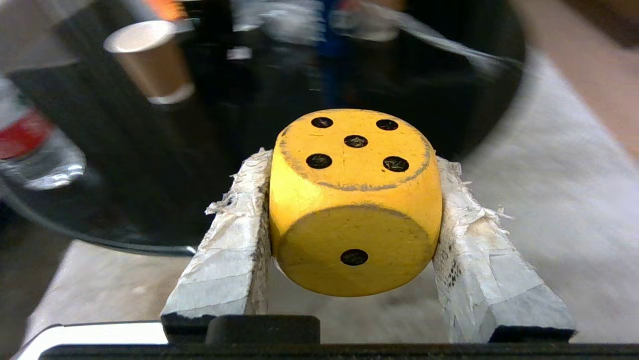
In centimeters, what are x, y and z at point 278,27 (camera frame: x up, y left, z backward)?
(25.8, 7.2, -53.8)

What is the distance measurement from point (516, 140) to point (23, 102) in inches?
41.84

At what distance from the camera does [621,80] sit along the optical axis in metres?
1.057

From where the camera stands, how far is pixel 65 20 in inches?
27.76

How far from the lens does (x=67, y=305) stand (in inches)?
29.70

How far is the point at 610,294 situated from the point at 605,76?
2.653 feet

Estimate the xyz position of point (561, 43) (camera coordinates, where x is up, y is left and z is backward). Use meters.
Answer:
(0.522, -0.912, -1.207)

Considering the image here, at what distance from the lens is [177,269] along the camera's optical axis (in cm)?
78.8

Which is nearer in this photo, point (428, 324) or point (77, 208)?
point (77, 208)

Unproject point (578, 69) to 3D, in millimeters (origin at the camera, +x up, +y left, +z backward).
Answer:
(391, -899, -1111)

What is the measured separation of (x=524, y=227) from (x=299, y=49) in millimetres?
658

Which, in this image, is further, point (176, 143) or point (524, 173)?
point (524, 173)

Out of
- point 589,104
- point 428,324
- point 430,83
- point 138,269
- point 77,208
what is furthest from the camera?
point 589,104

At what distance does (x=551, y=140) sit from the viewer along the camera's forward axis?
3.000 ft

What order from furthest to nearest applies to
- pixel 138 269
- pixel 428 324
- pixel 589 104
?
pixel 589 104, pixel 138 269, pixel 428 324

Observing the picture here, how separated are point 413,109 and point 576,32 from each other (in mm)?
1291

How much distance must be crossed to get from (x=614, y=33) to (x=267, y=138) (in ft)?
4.971

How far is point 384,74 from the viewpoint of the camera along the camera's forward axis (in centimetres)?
48.0

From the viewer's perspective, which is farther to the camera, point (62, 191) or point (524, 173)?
point (524, 173)

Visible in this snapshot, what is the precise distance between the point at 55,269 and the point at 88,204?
2.093ft

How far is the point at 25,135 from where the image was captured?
0.341 m

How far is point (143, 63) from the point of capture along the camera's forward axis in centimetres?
42.0

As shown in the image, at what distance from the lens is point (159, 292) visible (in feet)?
2.464
